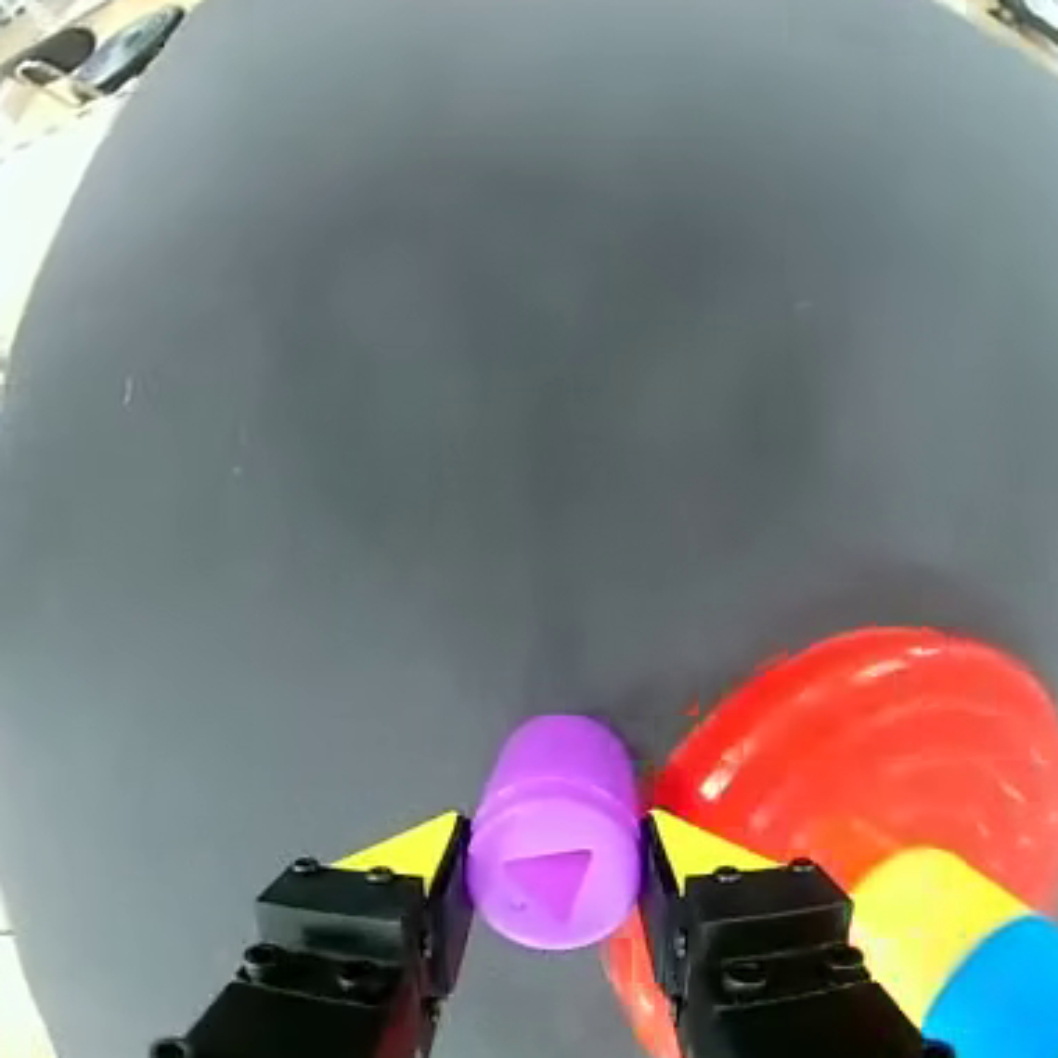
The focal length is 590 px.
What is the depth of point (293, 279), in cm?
14.9
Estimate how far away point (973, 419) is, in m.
0.16
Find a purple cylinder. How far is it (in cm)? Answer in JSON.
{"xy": [558, 822], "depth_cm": 8.4}
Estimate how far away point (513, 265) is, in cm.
15.1
